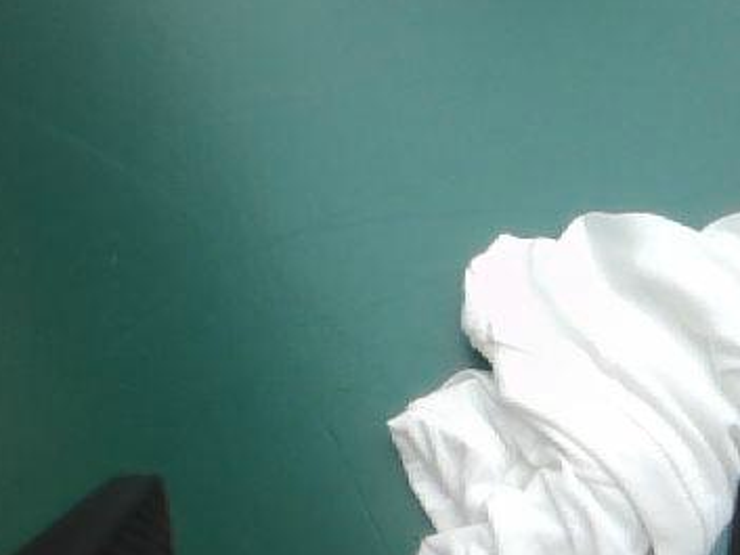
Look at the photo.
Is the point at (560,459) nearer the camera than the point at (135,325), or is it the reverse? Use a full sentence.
Comparing how far the point at (560,459) and the point at (135,325) are from the camera, the nearer is the point at (560,459).
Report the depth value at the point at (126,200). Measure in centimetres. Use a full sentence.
Seen from the camera, the point at (126,200) lies at a depth of 44.8cm.
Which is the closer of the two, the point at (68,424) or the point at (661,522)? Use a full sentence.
Between the point at (68,424) and the point at (661,522), the one more in the foreground is the point at (661,522).
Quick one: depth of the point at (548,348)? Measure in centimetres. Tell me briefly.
The camera depth at the point at (548,348) is 38.8cm.
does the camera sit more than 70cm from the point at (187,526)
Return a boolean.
False
